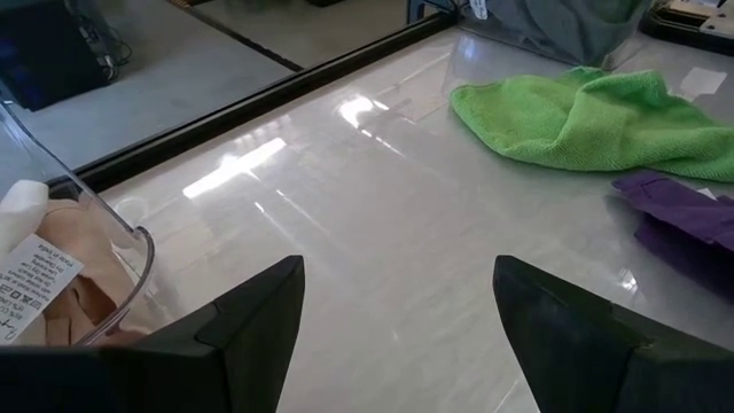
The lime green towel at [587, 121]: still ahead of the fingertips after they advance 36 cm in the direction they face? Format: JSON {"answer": false}
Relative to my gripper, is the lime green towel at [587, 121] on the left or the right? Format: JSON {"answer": "right"}
